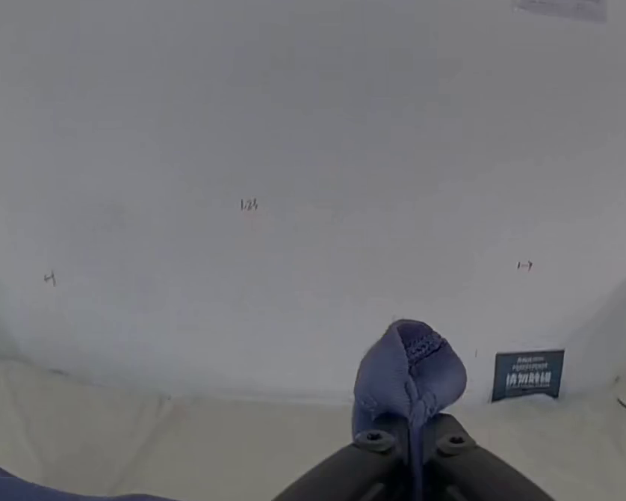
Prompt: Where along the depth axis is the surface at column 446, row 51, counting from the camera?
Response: 30.7 inches

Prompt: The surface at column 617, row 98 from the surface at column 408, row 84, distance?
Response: 18.6 inches

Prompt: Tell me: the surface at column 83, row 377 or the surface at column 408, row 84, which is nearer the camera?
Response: The surface at column 408, row 84

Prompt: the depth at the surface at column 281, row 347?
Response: 39.2 inches

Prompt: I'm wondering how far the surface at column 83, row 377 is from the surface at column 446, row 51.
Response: 49.1 inches

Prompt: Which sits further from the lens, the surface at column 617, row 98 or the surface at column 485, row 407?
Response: The surface at column 485, row 407

